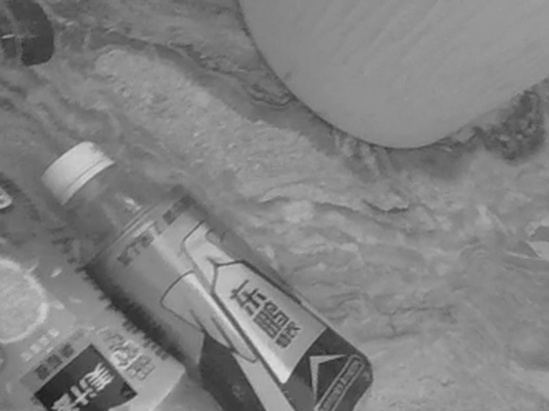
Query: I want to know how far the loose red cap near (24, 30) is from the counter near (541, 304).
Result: 15.8 inches
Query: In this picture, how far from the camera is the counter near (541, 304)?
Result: 19.4 inches
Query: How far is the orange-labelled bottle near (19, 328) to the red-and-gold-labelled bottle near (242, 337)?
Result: 3.5 inches
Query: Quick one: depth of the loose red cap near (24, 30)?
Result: 12.9 inches
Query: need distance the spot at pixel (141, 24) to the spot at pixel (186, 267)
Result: 7.5 inches
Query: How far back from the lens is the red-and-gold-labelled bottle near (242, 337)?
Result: 11.6 inches
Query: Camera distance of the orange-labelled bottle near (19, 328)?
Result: 10.4 inches
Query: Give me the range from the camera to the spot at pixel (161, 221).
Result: 11.8 inches
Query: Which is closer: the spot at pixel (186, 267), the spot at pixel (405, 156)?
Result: The spot at pixel (186, 267)
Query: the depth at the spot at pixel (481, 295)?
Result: 18.3 inches
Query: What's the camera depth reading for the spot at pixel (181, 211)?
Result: 12.1 inches
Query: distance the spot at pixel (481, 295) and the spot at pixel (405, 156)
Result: 4.7 inches
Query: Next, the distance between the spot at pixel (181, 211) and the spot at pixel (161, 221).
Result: 0.4 inches
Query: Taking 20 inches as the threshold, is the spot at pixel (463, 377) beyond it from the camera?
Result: No
